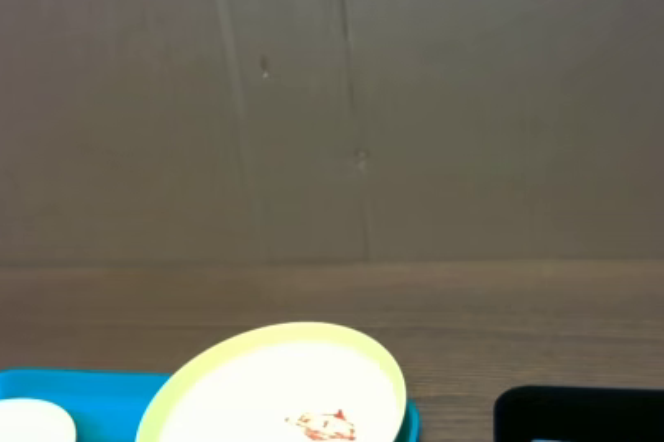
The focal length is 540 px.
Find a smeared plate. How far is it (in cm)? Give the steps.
Location: (272, 424)
Opposite edges: (140, 426), (400, 426)
Span in the image = 400 - 140 = 260 px
Physical span: about 18.0 cm
Depth = focal length * physical span / span in the image = 540 * 18.0 / 260 = 37.4 cm
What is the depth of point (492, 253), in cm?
61.9
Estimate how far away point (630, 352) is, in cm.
42.6
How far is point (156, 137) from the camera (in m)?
0.66
